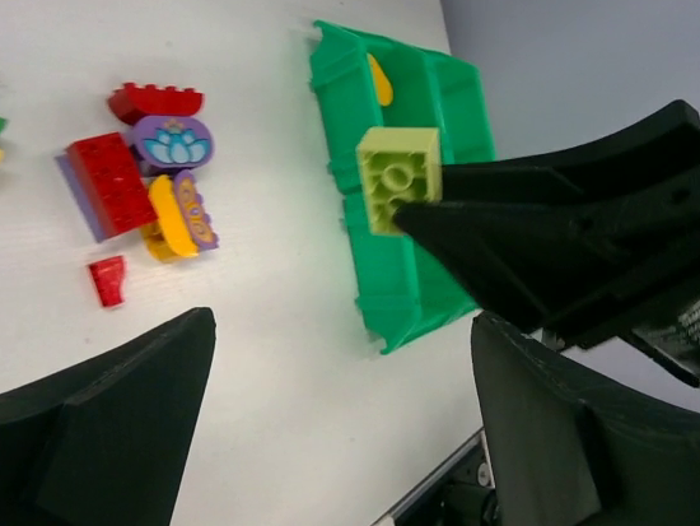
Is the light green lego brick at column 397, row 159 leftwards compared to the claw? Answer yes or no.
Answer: no
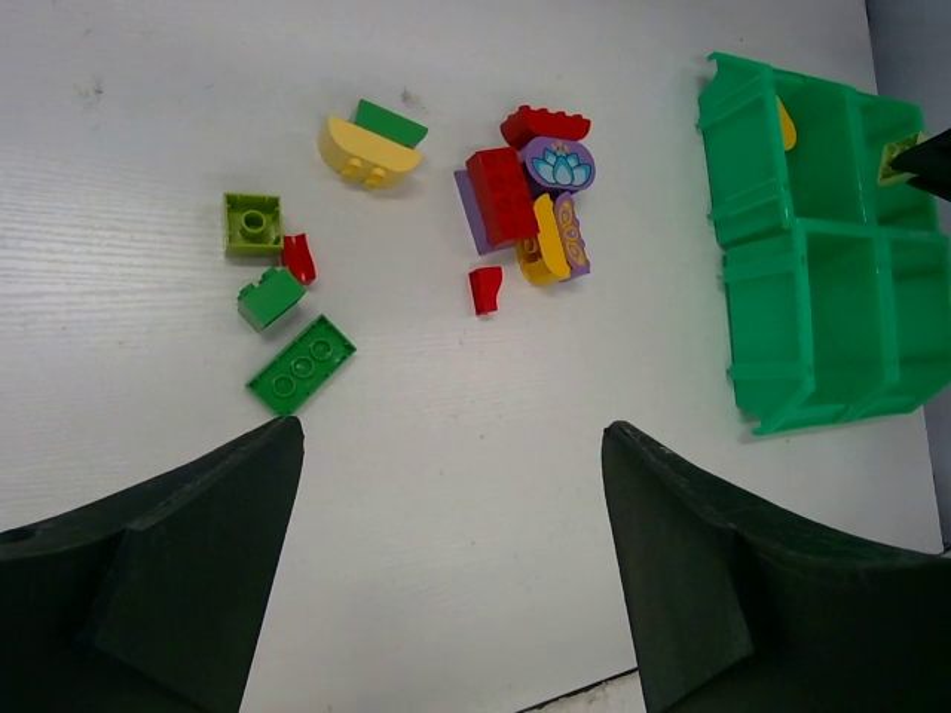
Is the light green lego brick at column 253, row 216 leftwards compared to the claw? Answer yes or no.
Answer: yes
